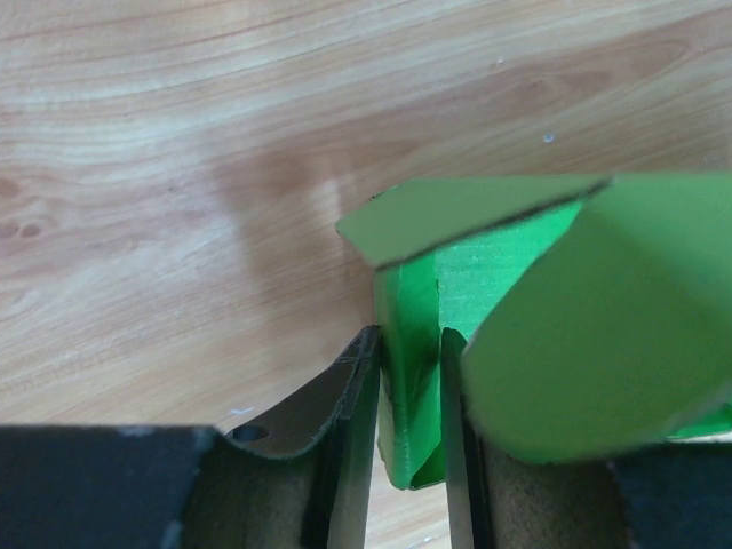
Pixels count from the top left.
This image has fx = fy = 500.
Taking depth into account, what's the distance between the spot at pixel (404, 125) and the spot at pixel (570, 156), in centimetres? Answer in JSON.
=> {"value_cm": 5.4}
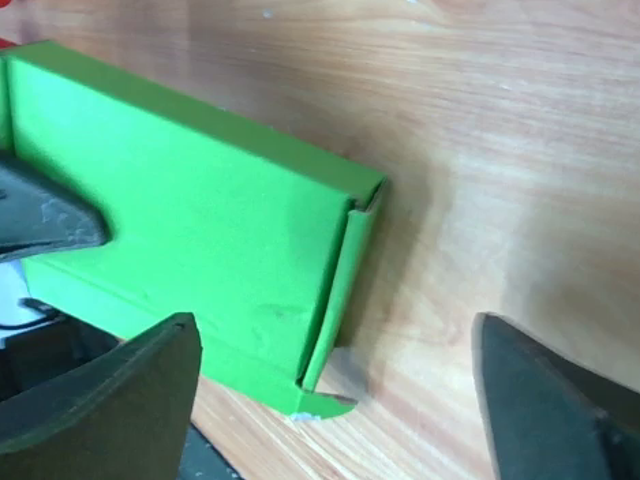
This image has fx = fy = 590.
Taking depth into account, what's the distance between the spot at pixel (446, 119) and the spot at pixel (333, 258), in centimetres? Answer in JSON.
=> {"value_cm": 5.2}
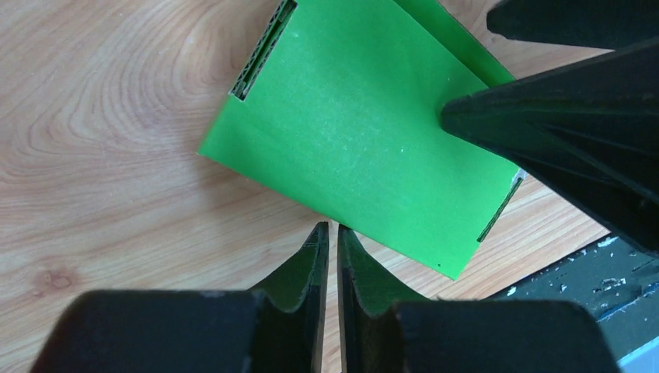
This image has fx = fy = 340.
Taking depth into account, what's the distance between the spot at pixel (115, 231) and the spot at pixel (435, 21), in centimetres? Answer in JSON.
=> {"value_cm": 14.6}
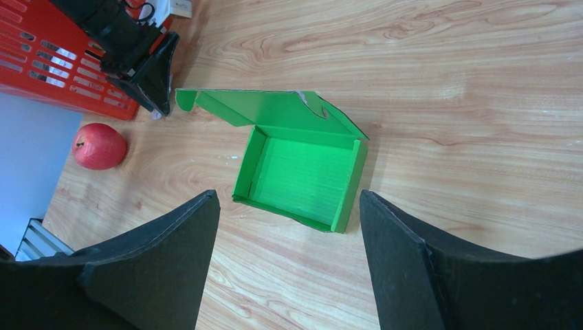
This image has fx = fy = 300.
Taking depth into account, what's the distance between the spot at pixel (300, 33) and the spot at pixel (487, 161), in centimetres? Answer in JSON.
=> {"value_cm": 25.2}
